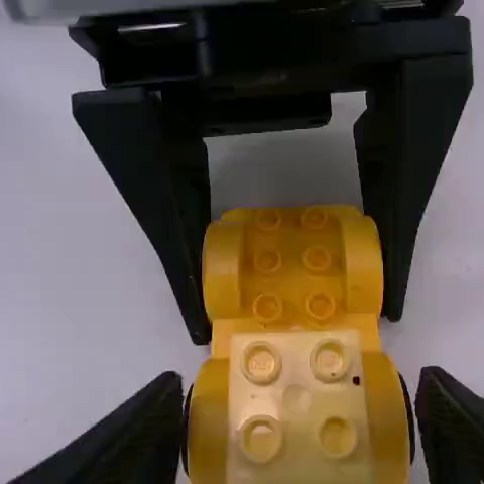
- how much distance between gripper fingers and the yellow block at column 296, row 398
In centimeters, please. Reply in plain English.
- The gap from the gripper tips to the yellow block at column 296, row 398 is around 0.5 centimeters.
